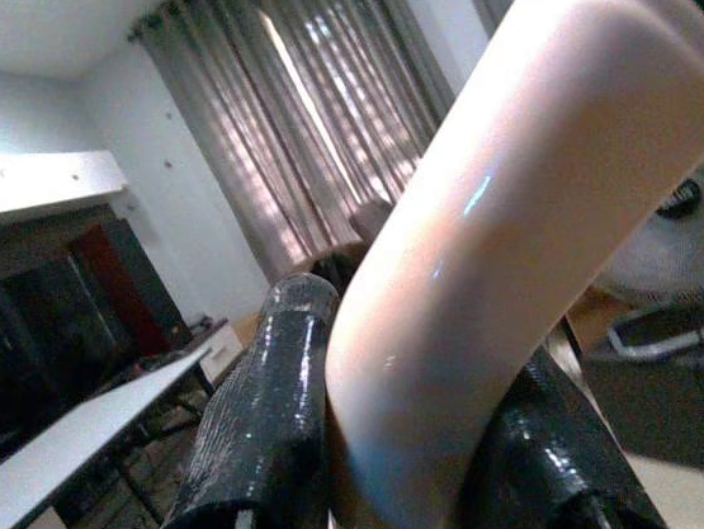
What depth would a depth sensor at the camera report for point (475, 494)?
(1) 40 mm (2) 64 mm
(2)
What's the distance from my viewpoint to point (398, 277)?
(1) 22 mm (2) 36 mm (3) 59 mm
(3)
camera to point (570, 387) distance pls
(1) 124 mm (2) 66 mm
(2)
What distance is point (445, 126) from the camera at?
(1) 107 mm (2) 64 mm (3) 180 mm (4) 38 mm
(2)
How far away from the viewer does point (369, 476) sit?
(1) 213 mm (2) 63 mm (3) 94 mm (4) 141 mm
(2)
